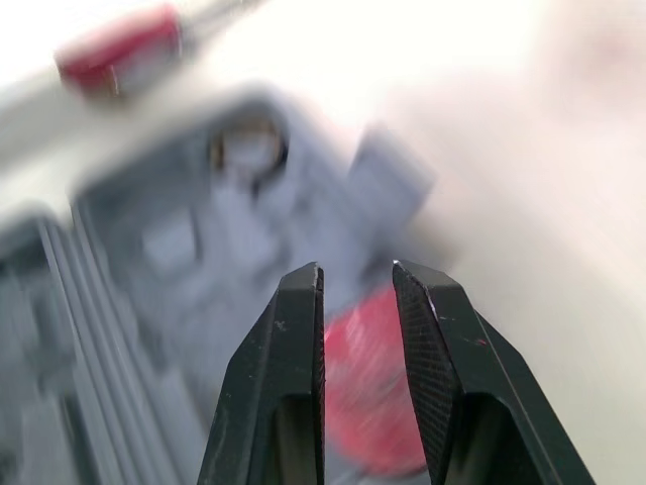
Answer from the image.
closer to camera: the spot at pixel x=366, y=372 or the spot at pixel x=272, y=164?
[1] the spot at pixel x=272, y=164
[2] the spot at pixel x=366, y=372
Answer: [2] the spot at pixel x=366, y=372
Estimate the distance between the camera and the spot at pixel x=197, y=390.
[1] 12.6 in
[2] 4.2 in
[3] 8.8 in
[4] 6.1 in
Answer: [4] 6.1 in
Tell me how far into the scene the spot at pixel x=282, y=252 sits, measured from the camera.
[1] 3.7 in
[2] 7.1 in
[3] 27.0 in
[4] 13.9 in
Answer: [2] 7.1 in
